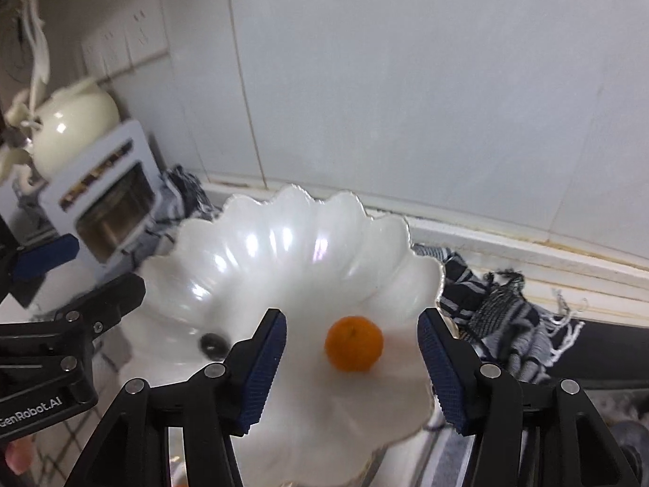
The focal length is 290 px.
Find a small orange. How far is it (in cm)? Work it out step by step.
Position in the image: (353, 344)
Edges: (324, 343), (383, 344)
Apparent size = √((383 − 324)² + (344 − 343)²) = 59 px
True size ≈ 4.7 cm
Distance from the camera = focal length × true size ÷ apparent size = 290 × 4.7 ÷ 59 = 23.1 cm
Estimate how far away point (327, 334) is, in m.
0.228
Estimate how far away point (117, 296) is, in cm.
9.8
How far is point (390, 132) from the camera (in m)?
0.253
